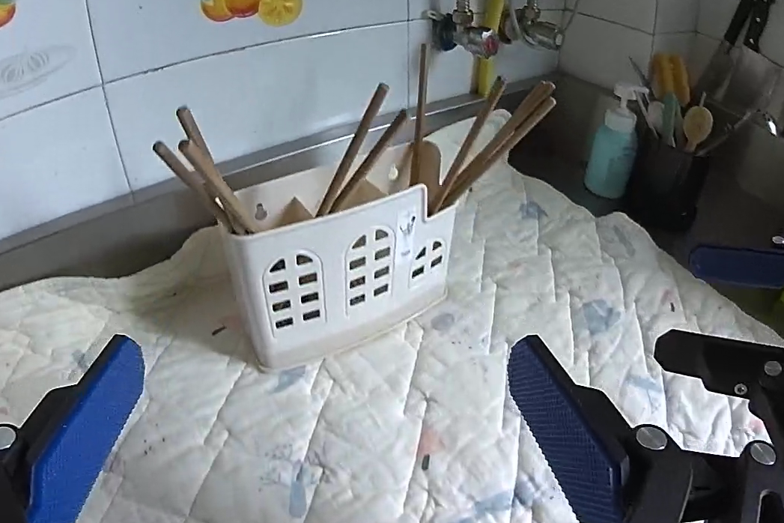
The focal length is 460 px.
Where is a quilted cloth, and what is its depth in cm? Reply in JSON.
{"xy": [361, 522], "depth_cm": 25.4}
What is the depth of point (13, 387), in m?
0.34
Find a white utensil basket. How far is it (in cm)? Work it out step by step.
Location: (323, 285)
Opposite edges: (242, 316), (452, 206)
Size in the image = sqrt((452 - 242)**2 + (316 - 206)**2) = 237 px
Real size ~ 18.9 cm
Depth = focal length * real size / size in the image = 460 * 18.9 / 237 = 36.7 cm
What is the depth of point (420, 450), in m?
0.30
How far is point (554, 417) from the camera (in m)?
0.09
